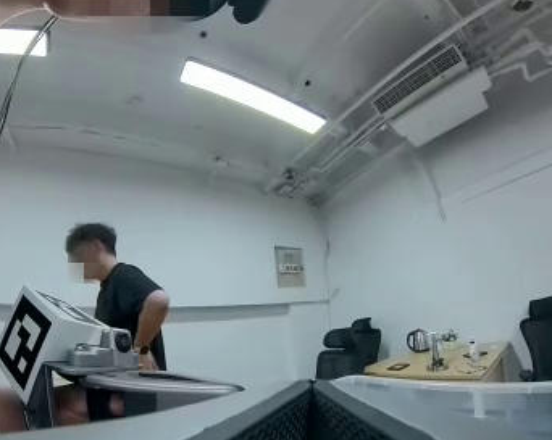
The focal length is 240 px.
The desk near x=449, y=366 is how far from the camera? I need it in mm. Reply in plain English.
The distance from the camera to the desk near x=449, y=366 is 1170 mm.

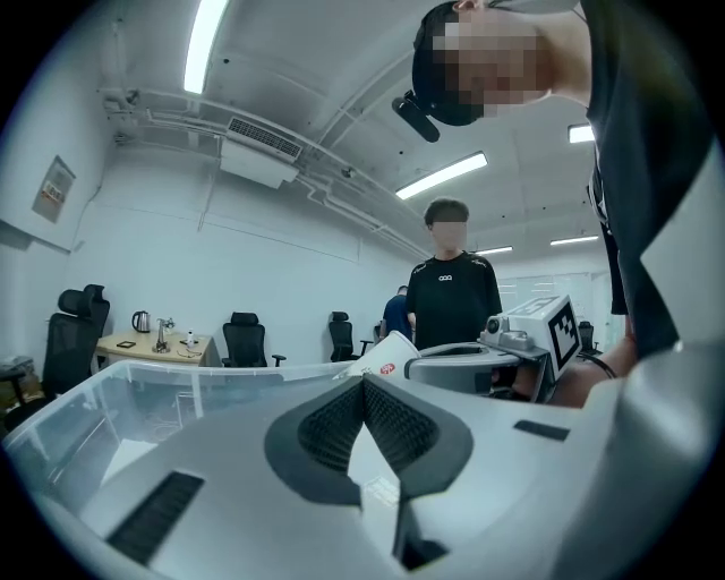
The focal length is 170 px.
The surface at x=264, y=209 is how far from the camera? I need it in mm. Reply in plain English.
The distance from the camera to the surface at x=264, y=209 is 2190 mm.

